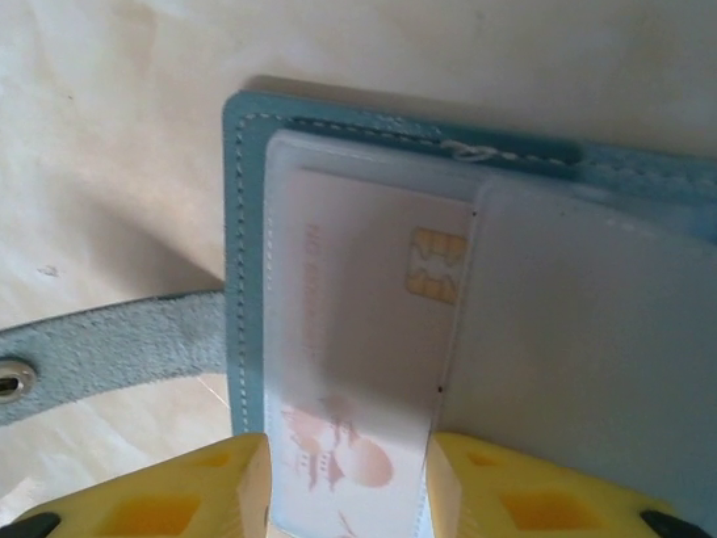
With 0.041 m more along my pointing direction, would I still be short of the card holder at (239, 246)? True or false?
False
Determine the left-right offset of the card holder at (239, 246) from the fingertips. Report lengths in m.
left 0.020
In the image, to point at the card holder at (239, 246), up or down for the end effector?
up
